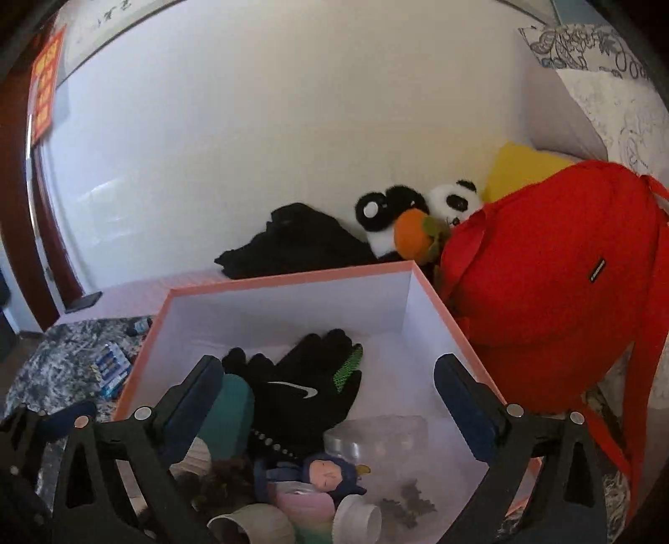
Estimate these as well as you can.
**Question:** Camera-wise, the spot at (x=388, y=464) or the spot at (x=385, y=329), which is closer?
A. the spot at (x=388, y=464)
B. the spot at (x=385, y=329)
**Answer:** A. the spot at (x=388, y=464)

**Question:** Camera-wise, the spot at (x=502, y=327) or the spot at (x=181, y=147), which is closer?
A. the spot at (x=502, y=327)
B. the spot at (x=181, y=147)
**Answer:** A. the spot at (x=502, y=327)

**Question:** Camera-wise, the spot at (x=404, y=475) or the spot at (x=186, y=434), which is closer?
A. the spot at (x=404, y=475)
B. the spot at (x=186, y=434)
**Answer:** B. the spot at (x=186, y=434)

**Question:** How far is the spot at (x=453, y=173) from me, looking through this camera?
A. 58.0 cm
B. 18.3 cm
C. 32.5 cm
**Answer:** A. 58.0 cm

